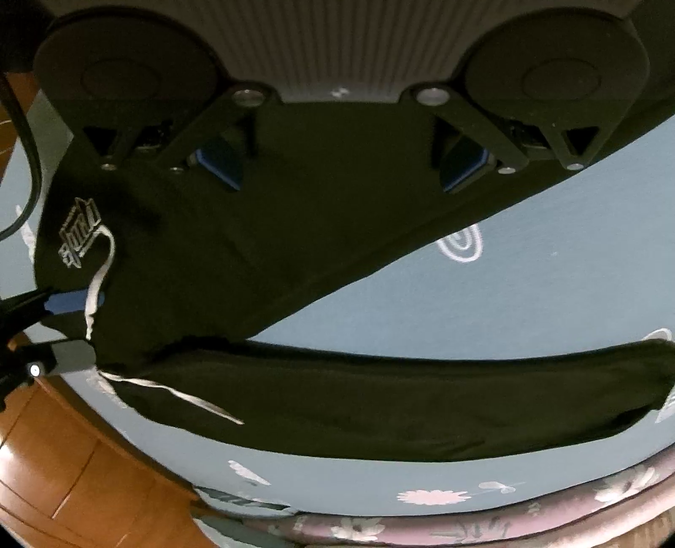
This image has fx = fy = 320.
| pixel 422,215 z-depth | 182mm |
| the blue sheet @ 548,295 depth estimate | 199mm |
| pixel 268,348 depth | 284mm |
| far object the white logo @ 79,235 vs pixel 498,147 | the white logo @ 79,235 |
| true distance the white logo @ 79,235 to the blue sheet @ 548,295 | 442mm |
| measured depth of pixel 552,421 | 279mm |
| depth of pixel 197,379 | 339mm |
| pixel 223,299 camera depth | 256mm |
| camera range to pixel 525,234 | 179mm |
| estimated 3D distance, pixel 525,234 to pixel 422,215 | 72mm |
